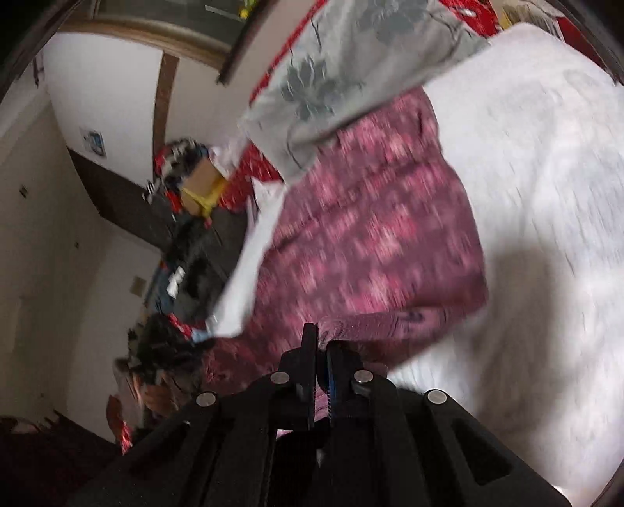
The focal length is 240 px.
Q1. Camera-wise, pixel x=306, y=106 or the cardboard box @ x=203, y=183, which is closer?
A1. Pixel x=306, y=106

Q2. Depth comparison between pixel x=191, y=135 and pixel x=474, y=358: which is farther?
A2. Pixel x=191, y=135

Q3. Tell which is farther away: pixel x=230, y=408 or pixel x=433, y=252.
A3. Pixel x=433, y=252

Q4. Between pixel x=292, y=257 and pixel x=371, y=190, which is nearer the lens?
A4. Pixel x=371, y=190

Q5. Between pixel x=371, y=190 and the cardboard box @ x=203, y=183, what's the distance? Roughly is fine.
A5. 109 cm

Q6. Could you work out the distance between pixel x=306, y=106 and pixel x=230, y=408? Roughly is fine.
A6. 57 cm

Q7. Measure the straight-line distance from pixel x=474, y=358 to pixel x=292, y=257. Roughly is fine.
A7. 34 cm

